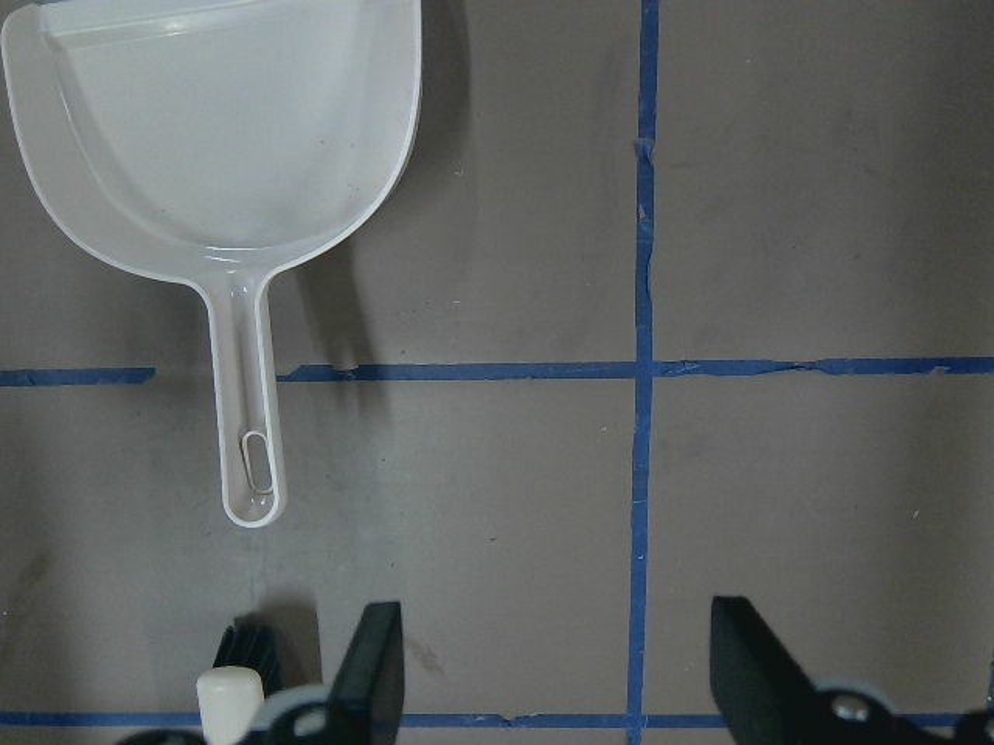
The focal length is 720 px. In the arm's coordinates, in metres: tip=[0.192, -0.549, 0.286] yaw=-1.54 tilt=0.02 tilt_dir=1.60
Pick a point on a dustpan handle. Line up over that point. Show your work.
Dustpan handle: pixel (250, 441)
Where the gripper would land: (532, 413)
Offset right in the image ≈ -0.144 m
Offset up in the image ≈ 0.002 m
Image right, in the arm's axes = (cos(yaw), sin(yaw)) = (cos(-1.54), sin(-1.54)) = (0.031, -1.000)
Image up, in the arm's axes = (-sin(yaw), cos(yaw)) = (1.000, 0.031)
Move = offset right × image right + offset up × image up = -0.144 × (0.031, -1.000) + 0.002 × (1.000, 0.031) = (-0.002, 0.144) m
Target = tip + move = (0.192, -0.549) + (-0.002, 0.144) = (0.190, -0.405) m
Distance to move = √((-0.002)² + 0.144²) = 0.144 m
Lined up to begin with (within 0.02 m)? 0.144 ≥ 0.02, so no
